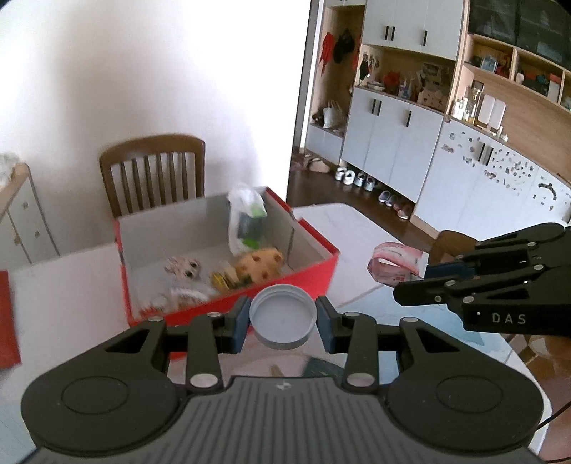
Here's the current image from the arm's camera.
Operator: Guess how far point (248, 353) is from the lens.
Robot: 0.336 m
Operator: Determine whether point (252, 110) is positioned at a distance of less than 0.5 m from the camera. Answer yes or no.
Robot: no
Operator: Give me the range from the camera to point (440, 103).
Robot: 1.691 m
